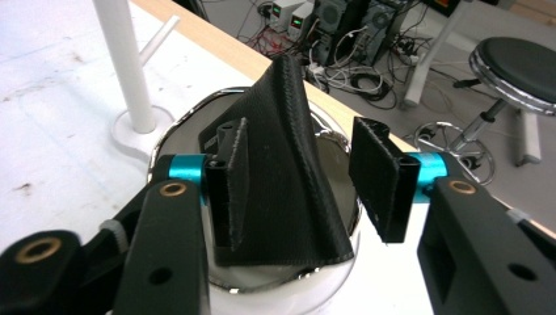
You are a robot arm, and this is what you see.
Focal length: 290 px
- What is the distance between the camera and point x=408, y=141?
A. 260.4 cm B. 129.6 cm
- B
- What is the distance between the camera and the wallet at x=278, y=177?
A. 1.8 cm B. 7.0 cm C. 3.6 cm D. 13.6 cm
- D
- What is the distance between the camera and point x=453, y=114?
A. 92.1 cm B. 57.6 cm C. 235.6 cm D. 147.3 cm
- D
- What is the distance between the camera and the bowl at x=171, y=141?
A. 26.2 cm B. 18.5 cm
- B
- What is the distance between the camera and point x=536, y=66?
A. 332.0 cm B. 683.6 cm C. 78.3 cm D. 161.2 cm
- C
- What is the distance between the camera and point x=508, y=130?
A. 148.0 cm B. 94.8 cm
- A
